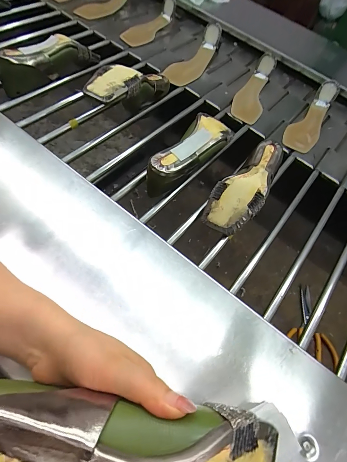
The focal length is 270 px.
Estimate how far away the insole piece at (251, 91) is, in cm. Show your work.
Endpoints: (265, 53), (245, 124)
Real size ≈ 18.3 cm
Apparent size = √((265 - 245)² + (124 - 53)²) = 74 px
Depth = focal length · real size / apparent size = 270 · 18.3 / 74 = 66.8 cm
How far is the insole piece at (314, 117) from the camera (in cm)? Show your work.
Endpoints: (337, 85), (287, 147)
Real size ≈ 19.3 cm
Apparent size = √((337 - 287)² + (147 - 85)²) = 80 px
Depth = focal length · real size / apparent size = 270 · 19.3 / 80 = 65.1 cm
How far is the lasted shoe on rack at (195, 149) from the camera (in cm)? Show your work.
Endpoints: (147, 194), (223, 123)
Real size ≈ 19.8 cm
Apparent size = √((223 - 147)² + (194 - 123)²) = 104 px
Depth = focal length · real size / apparent size = 270 · 19.8 / 104 = 51.4 cm
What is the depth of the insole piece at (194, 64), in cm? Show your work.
Endpoints: (221, 28), (169, 81)
Real size ≈ 19.5 cm
Apparent size = √((221 - 169)² + (81 - 28)²) = 74 px
Depth = focal length · real size / apparent size = 270 · 19.5 / 74 = 71.1 cm
